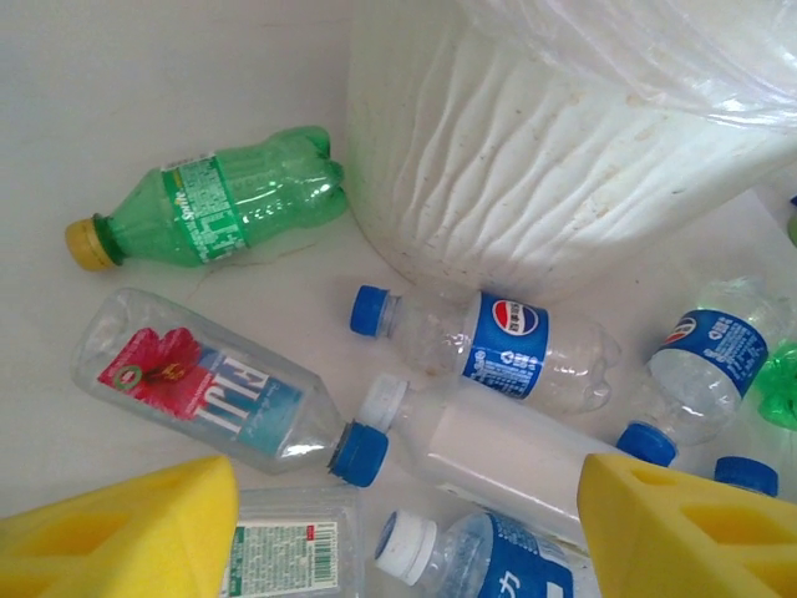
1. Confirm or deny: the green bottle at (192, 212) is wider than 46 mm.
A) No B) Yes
B) Yes
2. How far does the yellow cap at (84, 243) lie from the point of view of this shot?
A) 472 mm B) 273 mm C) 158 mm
B) 273 mm
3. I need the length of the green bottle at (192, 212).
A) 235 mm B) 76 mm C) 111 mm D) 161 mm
D) 161 mm
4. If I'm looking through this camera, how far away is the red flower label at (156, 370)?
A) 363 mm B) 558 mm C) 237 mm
C) 237 mm
